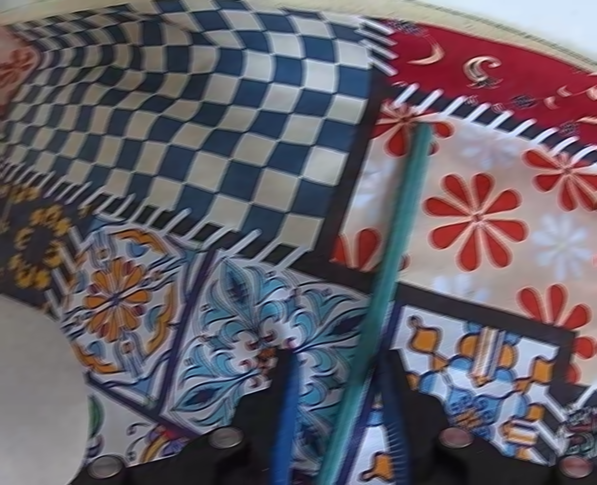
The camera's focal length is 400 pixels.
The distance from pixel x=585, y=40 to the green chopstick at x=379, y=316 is 12.6 cm.
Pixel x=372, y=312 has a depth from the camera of 12.7 cm.
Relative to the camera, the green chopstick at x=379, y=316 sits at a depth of 12.6 cm.
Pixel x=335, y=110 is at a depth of 15.9 cm.
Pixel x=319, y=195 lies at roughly 14.6 cm from the camera.
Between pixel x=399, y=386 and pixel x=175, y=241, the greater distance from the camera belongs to pixel x=175, y=241.
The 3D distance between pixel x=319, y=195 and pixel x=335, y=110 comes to 4.1 cm.
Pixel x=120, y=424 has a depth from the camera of 12.7 cm.
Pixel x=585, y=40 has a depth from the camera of 10.0 cm.
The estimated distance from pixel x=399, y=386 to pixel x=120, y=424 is 10.4 cm.
